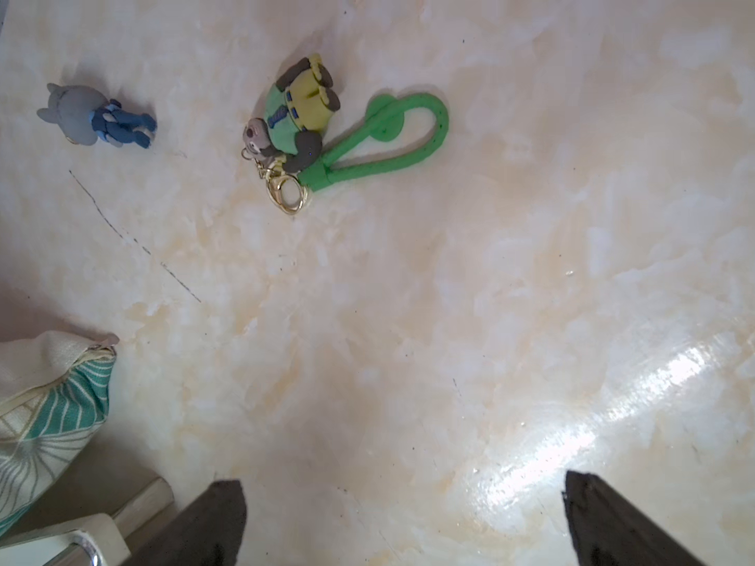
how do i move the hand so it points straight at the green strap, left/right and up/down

10 mm left and 93 mm up in the tool frame.

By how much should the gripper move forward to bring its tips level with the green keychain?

Estimated 158 mm.

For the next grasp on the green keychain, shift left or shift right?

Going by the photo, left.

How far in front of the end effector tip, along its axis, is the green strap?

Approx. 156 mm.

